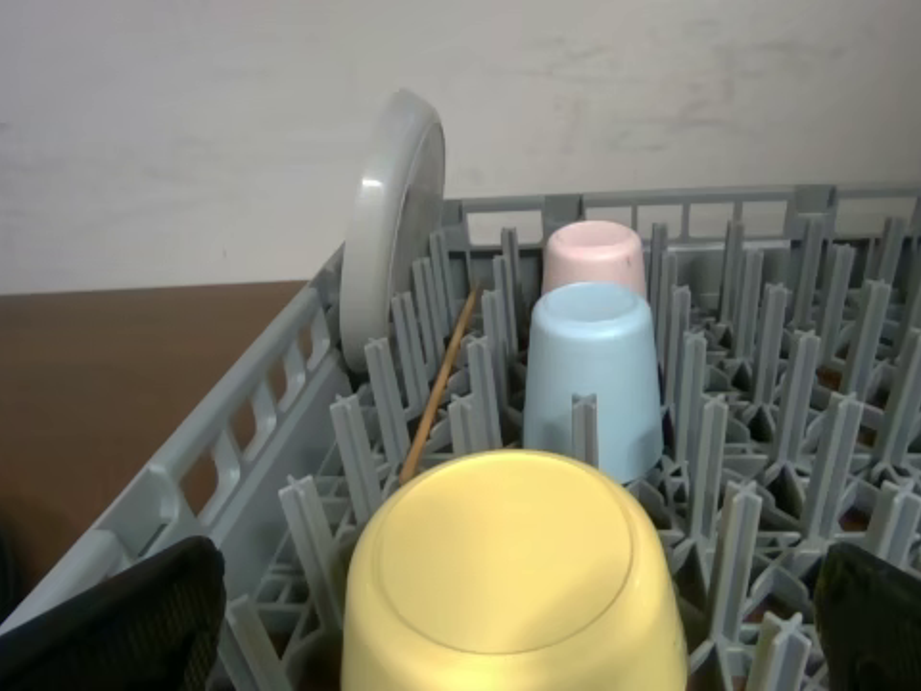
### Along the gripper's pointing direction, would the bowl @ (513, 565) lie beyond a 1 in advance? Write 1 for yes and 0 for no.
1

